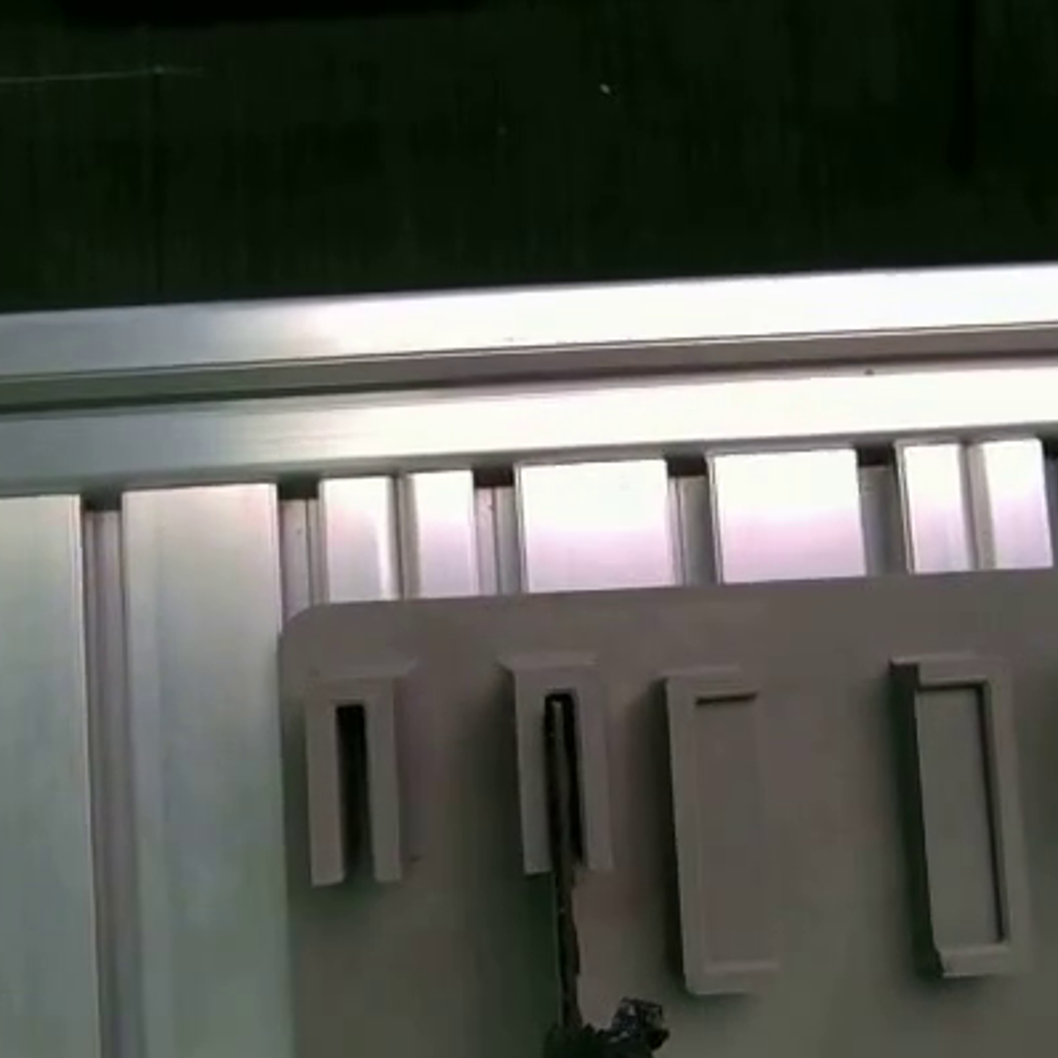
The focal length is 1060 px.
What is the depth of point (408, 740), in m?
0.20
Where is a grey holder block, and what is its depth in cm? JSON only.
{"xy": [952, 697], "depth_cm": 19.8}
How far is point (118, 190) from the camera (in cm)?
98.5
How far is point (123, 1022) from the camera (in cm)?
20.4
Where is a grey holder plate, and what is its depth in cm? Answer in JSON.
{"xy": [899, 921], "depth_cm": 20.4}
